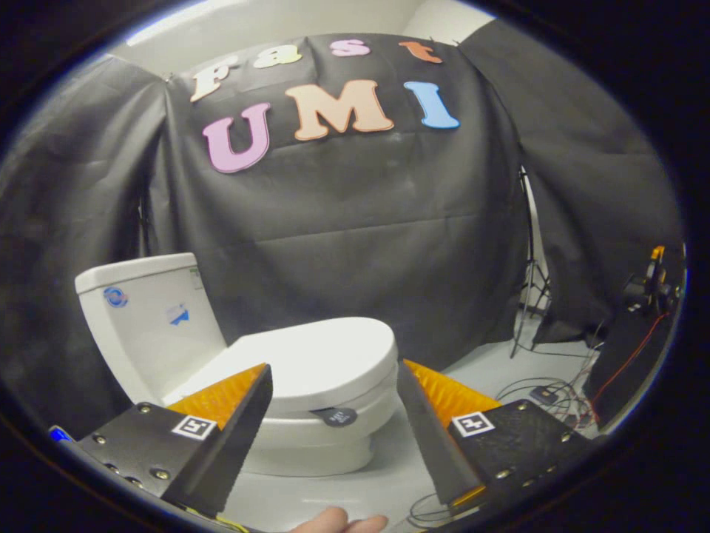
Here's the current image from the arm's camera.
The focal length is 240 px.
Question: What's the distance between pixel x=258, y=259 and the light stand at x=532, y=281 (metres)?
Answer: 1.177 metres

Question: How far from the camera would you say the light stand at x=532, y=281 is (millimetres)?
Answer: 905 millimetres

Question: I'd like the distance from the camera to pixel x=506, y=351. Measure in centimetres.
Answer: 95.8 centimetres

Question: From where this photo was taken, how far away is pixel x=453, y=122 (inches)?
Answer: 28.9 inches

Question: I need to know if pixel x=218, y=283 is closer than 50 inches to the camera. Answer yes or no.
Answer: yes

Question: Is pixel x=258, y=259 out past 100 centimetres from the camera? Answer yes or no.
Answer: no

